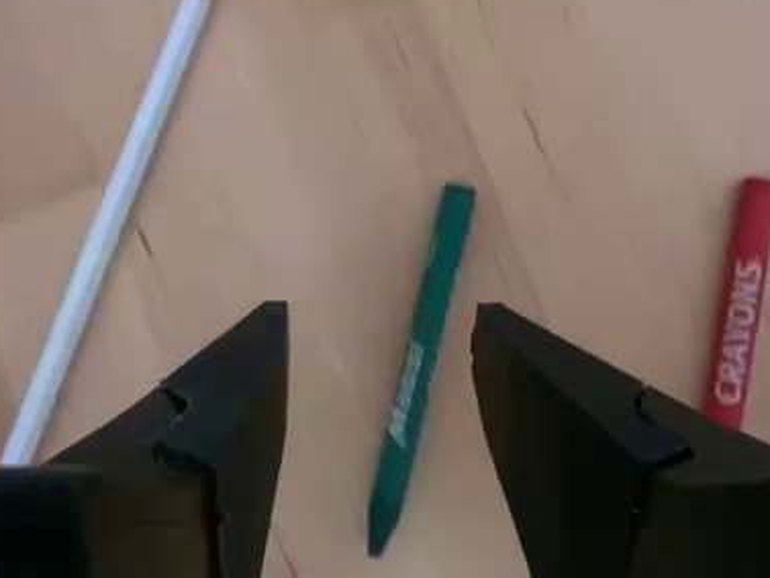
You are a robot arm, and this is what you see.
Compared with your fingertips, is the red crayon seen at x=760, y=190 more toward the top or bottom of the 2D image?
Top.

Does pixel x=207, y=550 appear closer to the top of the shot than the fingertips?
No.

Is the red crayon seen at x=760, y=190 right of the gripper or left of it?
Right.

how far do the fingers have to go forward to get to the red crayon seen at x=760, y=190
About 4.8 centimetres.

